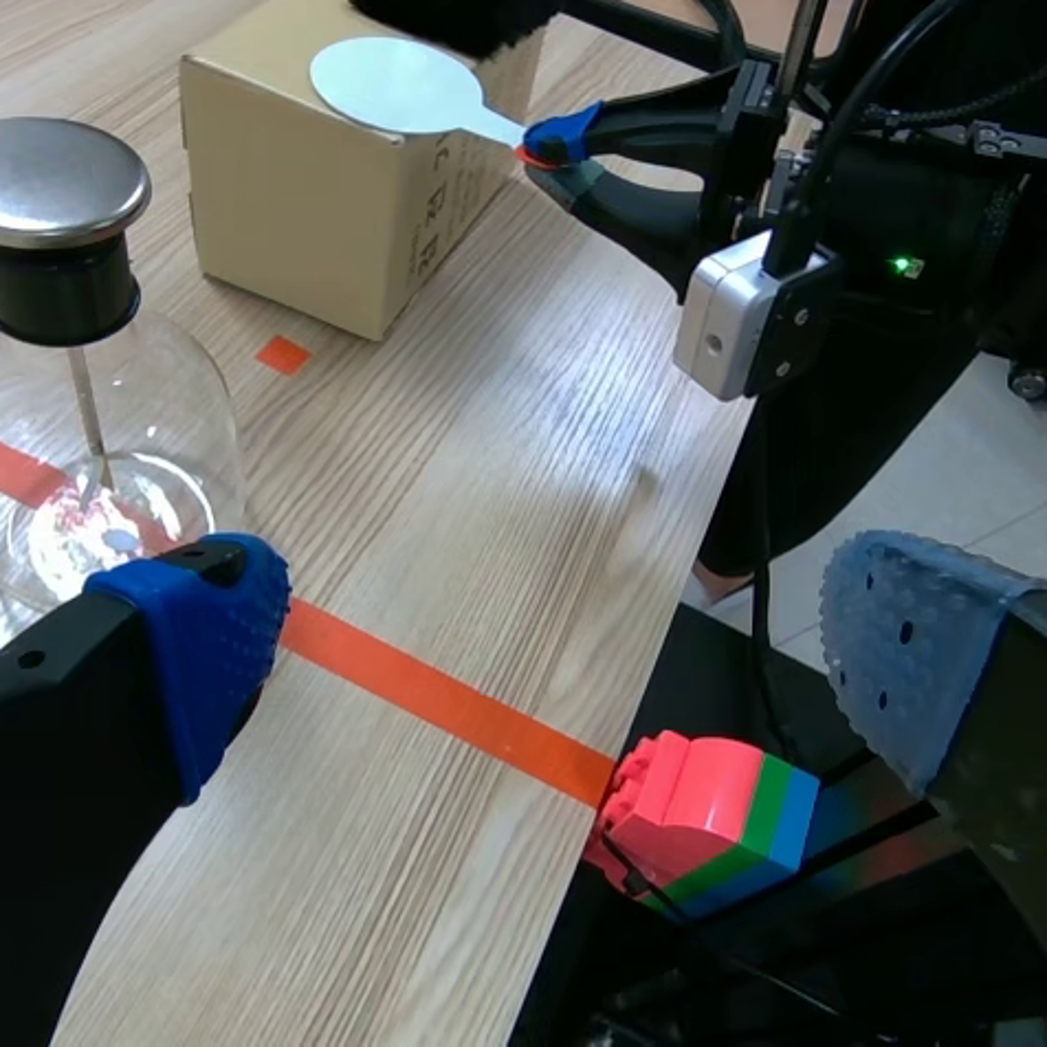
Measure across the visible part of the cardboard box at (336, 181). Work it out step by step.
True size: about 14.5 cm
Edge pixels: (183, 60), (439, 264)
Size in the image = sqrt((439 - 183)^2 + (264 - 60)^2) = 327 px
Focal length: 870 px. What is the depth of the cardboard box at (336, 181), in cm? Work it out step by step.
Distance = focal length * true size / size in the image = 870 * 14.5 / 327 = 38.6 cm
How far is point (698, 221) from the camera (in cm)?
31.6
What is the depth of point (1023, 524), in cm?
149.6
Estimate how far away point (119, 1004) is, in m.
0.245
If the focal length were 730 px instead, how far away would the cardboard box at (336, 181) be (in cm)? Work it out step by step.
Distance = focal length * true size / size in the image = 730 * 14.5 / 327 = 32.4 cm
